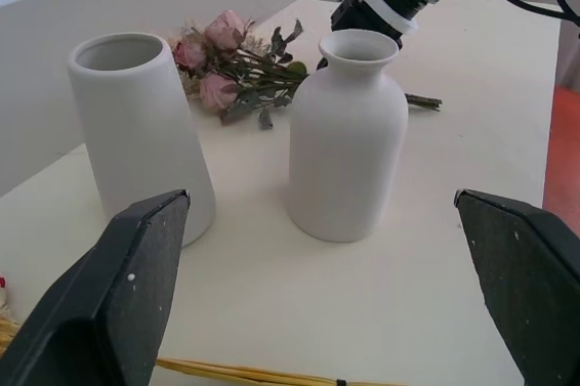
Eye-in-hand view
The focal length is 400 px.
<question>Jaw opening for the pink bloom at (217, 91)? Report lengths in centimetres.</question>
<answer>4.0 cm</answer>
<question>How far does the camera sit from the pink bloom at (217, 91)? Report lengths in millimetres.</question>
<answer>421 mm</answer>
